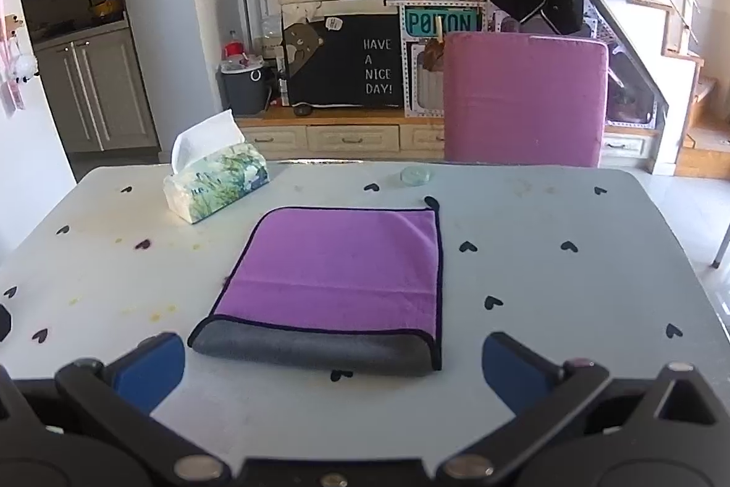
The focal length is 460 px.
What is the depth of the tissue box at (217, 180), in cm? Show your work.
Real size ≈ 18.7 cm
Opposite edges: (169, 206), (262, 156)
Size in the image = √((262 − 169)² + (206 − 156)²) = 106 px
Distance = focal length × real size / size in the image = 460 × 18.7 / 106 = 81.2 cm
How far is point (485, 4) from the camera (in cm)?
184.4
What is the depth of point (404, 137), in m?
2.313
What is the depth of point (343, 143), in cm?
239.7
